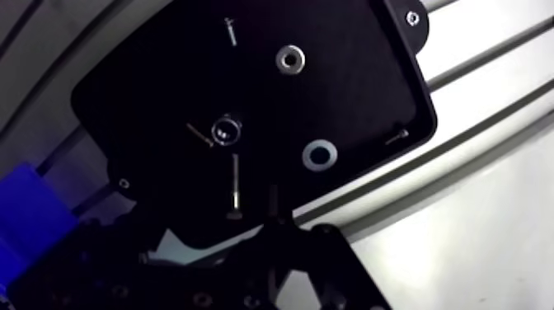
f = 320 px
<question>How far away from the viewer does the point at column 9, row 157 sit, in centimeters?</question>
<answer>21.6 centimeters</answer>
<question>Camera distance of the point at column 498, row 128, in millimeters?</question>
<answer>201 millimeters</answer>
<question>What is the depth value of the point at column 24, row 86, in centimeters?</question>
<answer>18.5 centimeters</answer>
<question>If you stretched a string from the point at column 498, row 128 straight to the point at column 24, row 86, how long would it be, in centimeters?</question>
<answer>37.4 centimeters</answer>
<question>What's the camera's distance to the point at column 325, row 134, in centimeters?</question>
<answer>20.1 centimeters</answer>
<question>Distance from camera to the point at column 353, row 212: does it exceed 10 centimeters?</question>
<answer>yep</answer>
